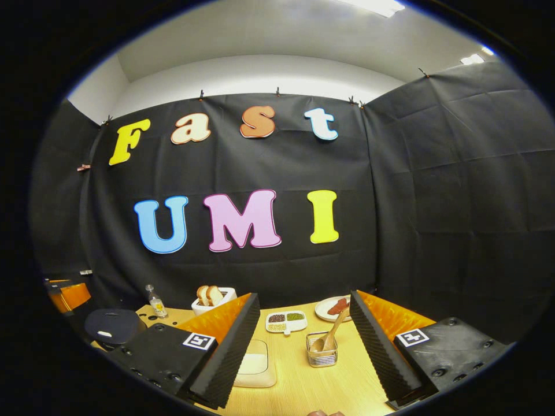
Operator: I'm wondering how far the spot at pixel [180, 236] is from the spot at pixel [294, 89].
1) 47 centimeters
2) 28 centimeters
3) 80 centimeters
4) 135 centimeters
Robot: 4
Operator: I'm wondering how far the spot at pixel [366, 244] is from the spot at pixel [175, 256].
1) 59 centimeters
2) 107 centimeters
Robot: 2
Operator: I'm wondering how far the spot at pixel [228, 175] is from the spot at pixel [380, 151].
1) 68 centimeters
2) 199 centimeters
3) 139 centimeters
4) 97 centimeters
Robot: 4
